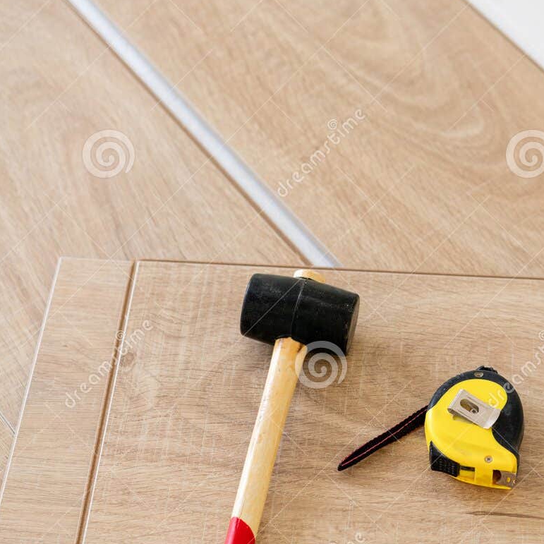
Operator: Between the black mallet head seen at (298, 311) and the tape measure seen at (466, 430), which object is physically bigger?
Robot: The tape measure is the larger one.
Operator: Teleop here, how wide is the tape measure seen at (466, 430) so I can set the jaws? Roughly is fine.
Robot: About 0.07 metres, judging by the image.
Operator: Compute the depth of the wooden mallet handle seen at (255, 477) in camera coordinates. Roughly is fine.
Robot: That's 1.00 metres.
